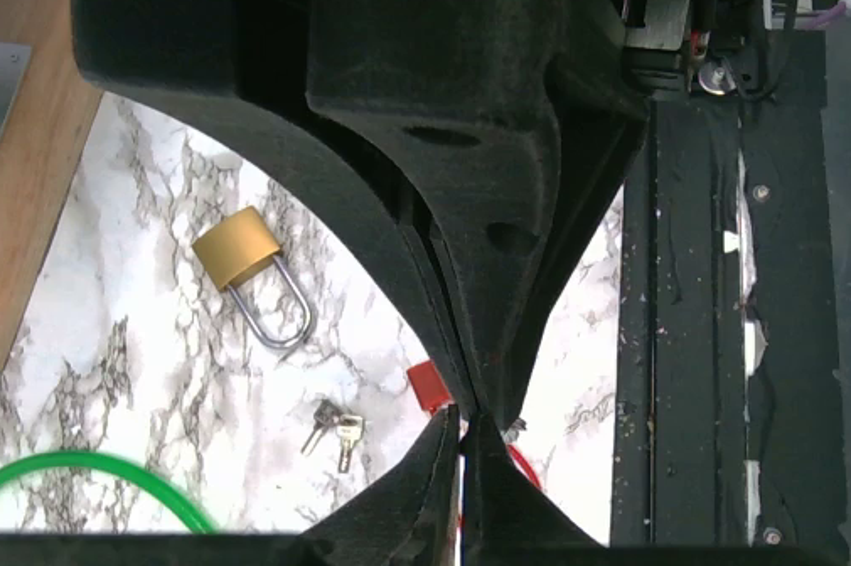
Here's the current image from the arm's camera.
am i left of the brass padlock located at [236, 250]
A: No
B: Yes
A
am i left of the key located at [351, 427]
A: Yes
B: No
B
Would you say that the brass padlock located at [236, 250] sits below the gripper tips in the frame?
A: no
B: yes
A
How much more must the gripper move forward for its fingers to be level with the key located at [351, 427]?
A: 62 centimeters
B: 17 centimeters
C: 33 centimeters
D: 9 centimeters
B
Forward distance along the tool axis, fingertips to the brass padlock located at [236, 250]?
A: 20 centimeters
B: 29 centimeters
B
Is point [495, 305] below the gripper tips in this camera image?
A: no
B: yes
A
